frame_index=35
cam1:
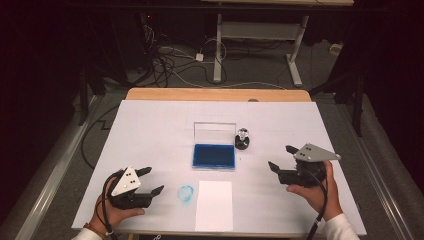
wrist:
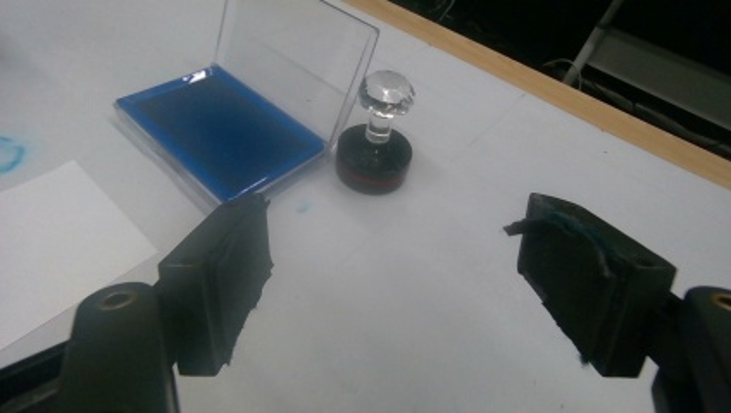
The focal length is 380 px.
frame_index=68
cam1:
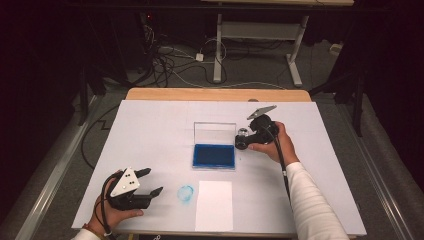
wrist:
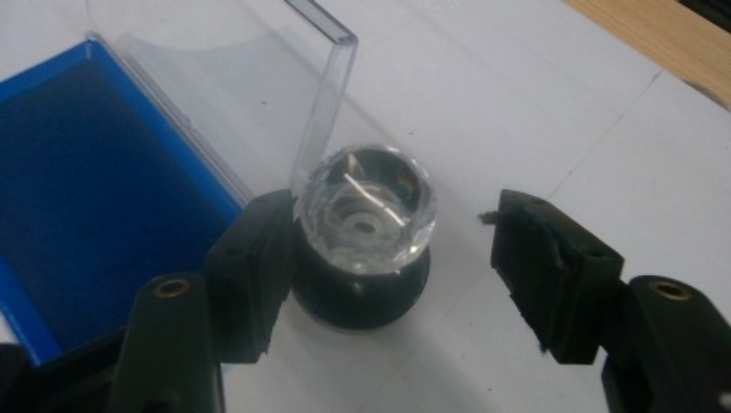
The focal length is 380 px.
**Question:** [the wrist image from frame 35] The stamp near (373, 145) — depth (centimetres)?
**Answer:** 25.8 cm

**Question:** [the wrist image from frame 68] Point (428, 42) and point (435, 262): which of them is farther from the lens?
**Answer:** point (428, 42)

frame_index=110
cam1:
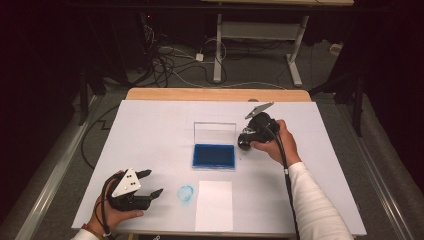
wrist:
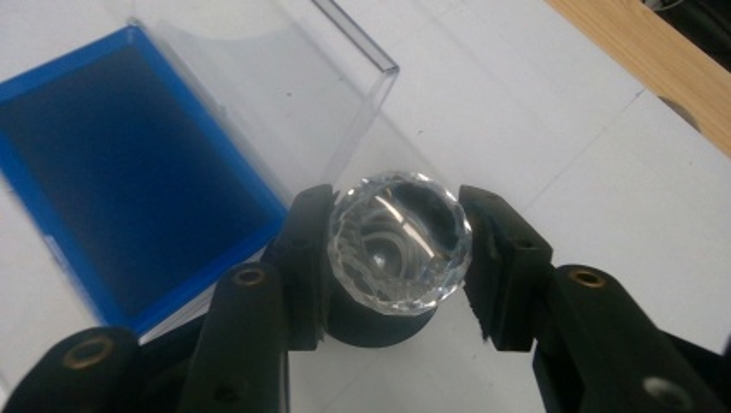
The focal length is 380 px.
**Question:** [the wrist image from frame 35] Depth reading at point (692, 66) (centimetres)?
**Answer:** 134.1 cm

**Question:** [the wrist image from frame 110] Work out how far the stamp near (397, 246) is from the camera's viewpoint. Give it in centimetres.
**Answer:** 8.7 cm

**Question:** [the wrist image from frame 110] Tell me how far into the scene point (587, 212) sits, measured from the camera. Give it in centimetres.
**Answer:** 20.5 cm

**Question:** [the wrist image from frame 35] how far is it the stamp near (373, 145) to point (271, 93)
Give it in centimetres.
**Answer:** 10.5 cm

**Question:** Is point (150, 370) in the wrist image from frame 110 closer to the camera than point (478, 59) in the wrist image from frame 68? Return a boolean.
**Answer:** true

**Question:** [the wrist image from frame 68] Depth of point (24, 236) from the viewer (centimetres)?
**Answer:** 13.8 cm

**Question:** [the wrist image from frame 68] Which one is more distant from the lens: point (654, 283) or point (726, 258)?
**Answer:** point (726, 258)

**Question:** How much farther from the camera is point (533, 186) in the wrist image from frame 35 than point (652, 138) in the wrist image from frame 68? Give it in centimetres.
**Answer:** 9.6 cm

